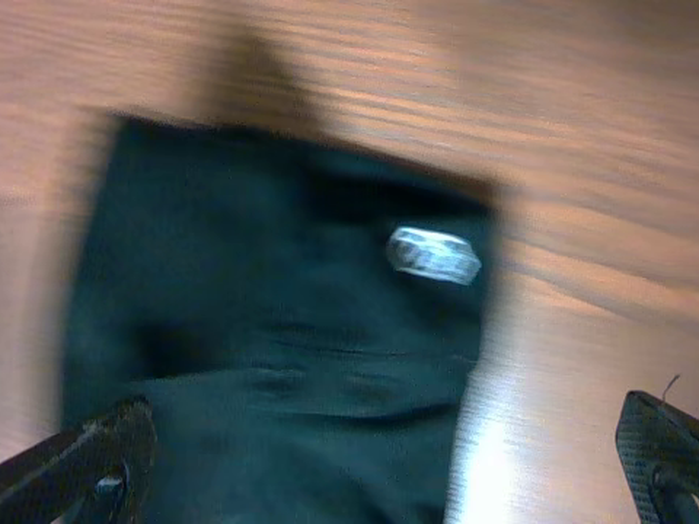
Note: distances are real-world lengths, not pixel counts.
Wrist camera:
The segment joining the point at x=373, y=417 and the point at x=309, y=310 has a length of 7 centimetres.
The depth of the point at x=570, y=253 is 23 centimetres.
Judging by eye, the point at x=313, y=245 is 25 centimetres from the camera.
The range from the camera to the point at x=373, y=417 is 26 centimetres.
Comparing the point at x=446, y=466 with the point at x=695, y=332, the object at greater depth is the point at x=446, y=466.
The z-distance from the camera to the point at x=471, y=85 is 22 centimetres.
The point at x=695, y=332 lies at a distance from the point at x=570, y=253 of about 7 centimetres.
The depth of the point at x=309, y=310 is 26 centimetres.
